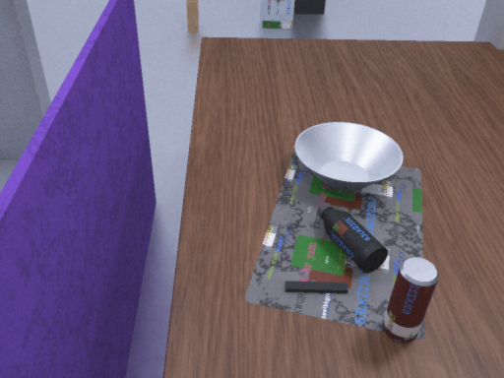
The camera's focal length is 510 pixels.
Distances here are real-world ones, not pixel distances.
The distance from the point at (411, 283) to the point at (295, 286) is 21 cm.
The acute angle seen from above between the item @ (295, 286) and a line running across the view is 1°.
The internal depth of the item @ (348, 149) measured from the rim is 6 cm.
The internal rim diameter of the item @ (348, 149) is 21 cm.
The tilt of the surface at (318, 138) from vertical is 40°.
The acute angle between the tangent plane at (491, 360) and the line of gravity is 90°.
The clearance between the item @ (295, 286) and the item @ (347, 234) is 4 cm.
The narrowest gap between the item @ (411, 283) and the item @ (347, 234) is 9 cm.
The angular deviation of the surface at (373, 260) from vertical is 0°.
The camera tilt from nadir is 52°.
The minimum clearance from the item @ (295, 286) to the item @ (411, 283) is 7 cm.
